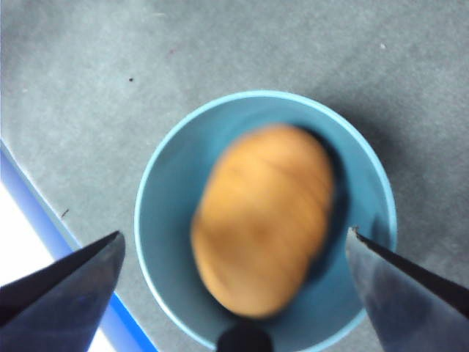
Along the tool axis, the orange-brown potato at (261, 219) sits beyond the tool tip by 1.7 centimetres.
